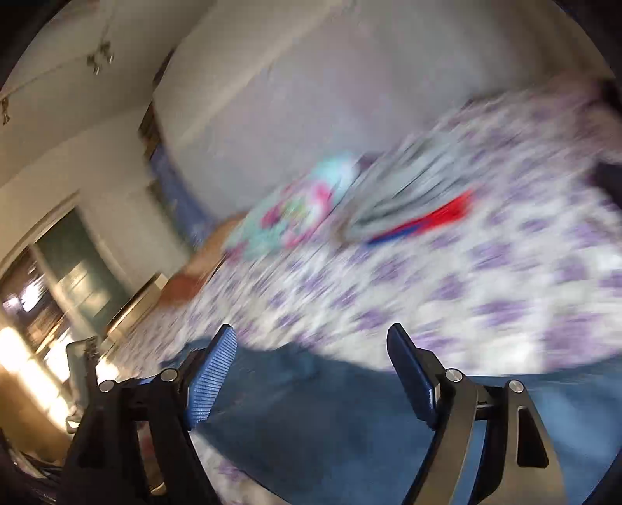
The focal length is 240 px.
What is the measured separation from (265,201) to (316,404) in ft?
2.734

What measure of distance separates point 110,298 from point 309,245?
1.727 m

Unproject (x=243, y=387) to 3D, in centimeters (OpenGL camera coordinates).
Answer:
(-8.7, -15.7, -27.0)

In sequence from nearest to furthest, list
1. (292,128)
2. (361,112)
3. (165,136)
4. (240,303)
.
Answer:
1. (240,303)
2. (361,112)
3. (292,128)
4. (165,136)

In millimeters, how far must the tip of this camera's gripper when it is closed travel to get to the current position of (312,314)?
247

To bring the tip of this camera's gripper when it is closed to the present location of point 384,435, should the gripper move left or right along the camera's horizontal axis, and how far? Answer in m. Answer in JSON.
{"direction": "right", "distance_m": 0.055}

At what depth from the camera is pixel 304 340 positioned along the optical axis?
32.8cm

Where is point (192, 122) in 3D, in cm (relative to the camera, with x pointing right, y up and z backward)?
(-60.9, 72.2, -94.9)

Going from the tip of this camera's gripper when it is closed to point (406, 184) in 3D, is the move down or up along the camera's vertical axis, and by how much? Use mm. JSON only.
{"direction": "up", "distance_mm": 168}

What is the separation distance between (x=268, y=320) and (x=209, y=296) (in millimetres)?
356

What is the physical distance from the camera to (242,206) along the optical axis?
1183 mm

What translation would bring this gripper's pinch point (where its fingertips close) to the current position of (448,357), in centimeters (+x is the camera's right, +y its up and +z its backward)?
(12.5, -4.9, -5.4)

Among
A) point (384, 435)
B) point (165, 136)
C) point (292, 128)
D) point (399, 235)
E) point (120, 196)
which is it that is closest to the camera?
point (384, 435)

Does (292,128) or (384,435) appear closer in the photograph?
(384,435)

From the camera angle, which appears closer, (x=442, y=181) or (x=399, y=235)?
(x=442, y=181)

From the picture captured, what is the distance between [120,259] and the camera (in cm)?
136.2

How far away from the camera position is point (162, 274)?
1581mm

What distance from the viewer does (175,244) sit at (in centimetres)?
168.7

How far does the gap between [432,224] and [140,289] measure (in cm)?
179.2

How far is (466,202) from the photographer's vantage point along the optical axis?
1.158ft

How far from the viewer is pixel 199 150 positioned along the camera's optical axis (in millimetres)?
1035

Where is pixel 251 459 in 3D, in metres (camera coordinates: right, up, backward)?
(-0.059, -0.189, -0.170)

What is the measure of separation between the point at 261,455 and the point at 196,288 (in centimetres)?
74.3

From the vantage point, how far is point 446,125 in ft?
1.754

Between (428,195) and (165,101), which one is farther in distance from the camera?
(165,101)

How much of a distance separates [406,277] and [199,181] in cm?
122.7

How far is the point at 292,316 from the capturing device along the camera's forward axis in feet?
1.307
